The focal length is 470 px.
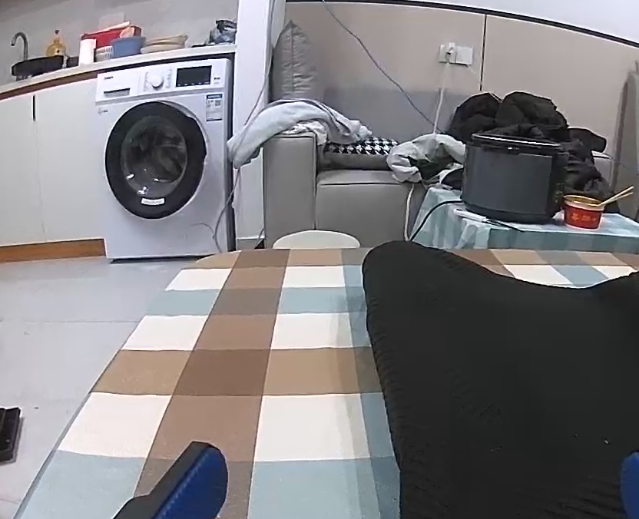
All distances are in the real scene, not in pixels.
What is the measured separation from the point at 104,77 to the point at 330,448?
7.429 ft

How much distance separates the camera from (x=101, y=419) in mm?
278

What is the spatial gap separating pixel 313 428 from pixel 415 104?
2.539 meters

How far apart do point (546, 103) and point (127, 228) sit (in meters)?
2.191

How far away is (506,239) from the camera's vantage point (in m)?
1.114

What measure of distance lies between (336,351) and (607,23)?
3.267 m

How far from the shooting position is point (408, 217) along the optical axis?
178.7 cm

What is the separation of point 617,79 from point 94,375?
130.84 inches

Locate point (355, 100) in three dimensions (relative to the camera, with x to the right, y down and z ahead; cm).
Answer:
(17.0, -89.0, 253.2)

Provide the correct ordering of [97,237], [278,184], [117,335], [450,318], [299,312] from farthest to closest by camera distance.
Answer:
[97,237] > [278,184] > [117,335] > [299,312] > [450,318]

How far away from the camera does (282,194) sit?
1.848 m

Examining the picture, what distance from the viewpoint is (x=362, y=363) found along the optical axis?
0.345 m

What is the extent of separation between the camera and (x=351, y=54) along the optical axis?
249.7 cm

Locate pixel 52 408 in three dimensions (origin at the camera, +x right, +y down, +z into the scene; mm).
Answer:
(-786, 387, 1147)

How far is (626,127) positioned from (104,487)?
3.415 metres

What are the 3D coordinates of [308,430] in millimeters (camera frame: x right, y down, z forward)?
(-9, 102, 272)

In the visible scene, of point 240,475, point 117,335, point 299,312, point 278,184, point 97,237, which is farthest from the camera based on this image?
point 97,237

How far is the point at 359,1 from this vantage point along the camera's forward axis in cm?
245.3

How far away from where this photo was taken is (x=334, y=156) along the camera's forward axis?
199.6 centimetres

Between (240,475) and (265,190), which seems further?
(265,190)

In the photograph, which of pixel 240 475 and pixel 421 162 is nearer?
pixel 240 475

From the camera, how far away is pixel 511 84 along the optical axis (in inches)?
101.17
